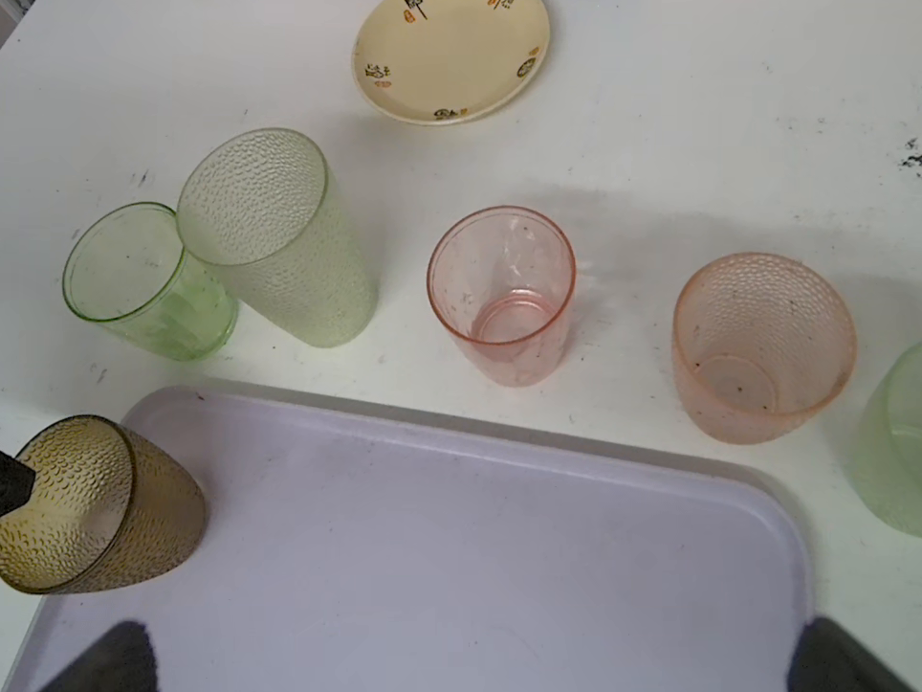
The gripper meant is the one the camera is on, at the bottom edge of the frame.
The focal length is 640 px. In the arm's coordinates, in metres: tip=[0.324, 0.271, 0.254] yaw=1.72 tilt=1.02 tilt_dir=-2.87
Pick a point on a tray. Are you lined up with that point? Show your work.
Tray: pixel (474, 636)
Spot straight below the gripper: (579, 691)
Offset right in the picture ≈ -0.049 m
Offset up in the picture ≈ 0.020 m
Picture right, in the arm's axes = (cos(yaw), sin(yaw)) = (cos(1.72), sin(1.72)) = (-0.149, 0.989)
Picture up, in the arm's axes = (-sin(yaw), cos(yaw)) = (-0.989, -0.149)
Move = offset right × picture right + offset up × picture up = -0.049 × (-0.149, 0.989) + 0.020 × (-0.989, -0.149) = (-0.012, -0.051) m
Target = tip + move = (0.324, 0.271) + (-0.012, -0.051) = (0.312, 0.220) m
Distance to move = √((-0.012)² + (-0.051)²) = 0.052 m
Lined up (within 0.02 m)? 0.052 ≥ 0.02, so no
